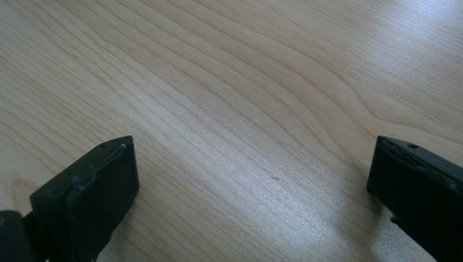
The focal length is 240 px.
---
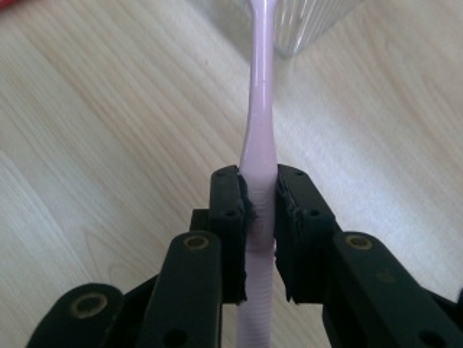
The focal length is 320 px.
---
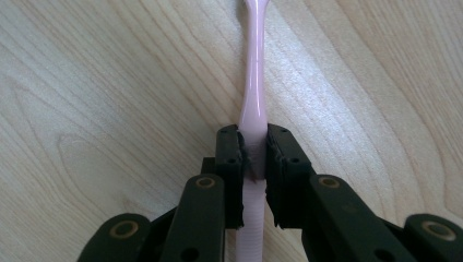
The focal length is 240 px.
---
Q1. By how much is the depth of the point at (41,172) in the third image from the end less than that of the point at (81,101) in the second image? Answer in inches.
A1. 4.6 inches

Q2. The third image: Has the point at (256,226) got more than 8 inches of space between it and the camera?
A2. No

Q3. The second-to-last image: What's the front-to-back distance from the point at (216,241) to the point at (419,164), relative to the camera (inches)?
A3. 5.0 inches

